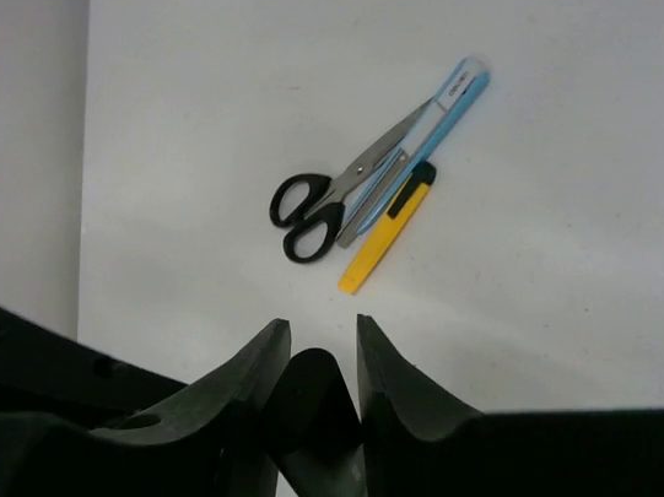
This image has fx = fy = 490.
In the real scene, the black-handled scissors at 313,206 and point 535,176 are separated by 155 mm, point to point.
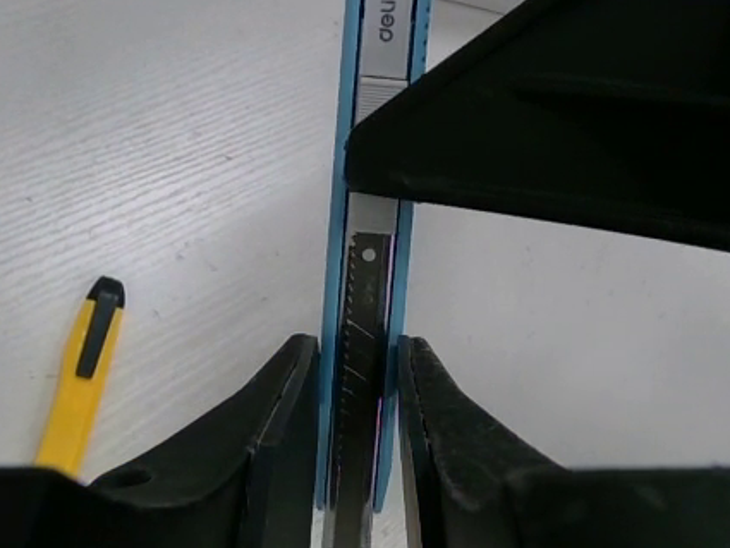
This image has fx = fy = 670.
In the real scene, the silver-blue pen at 383,18 and the short yellow stick at 79,397 are separated by 179 mm, point to point.
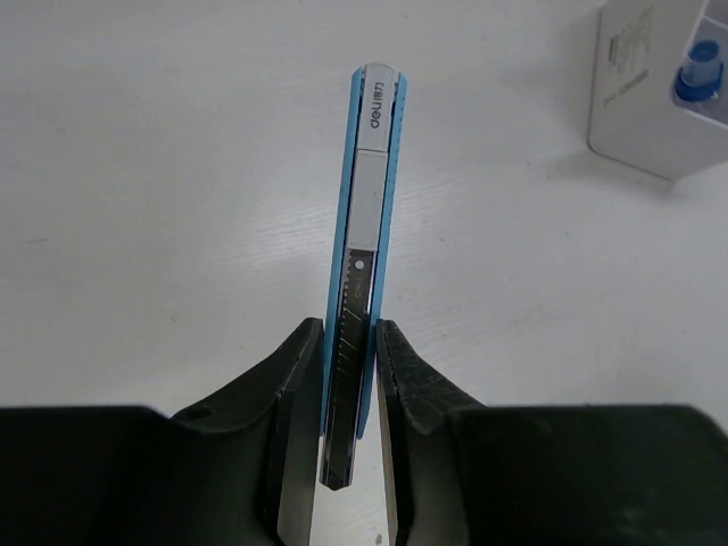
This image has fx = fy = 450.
In the real scene, the table at 172,171 and point 379,91 are separated by 169 mm, point to point.
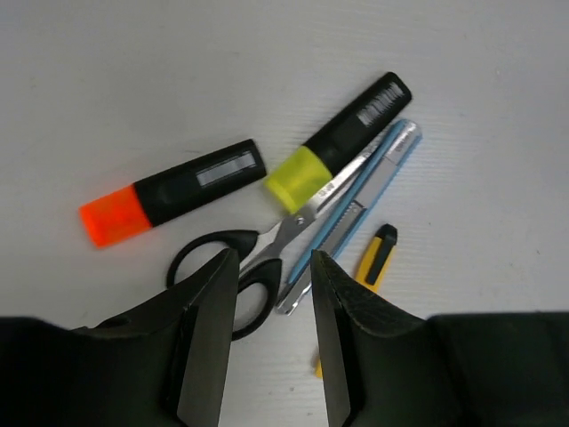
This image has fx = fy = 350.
In the real scene, the yellow-green-capped black highlighter at 343,147 and the short yellow stick at 374,262 are separated by 72 mm, point to point.
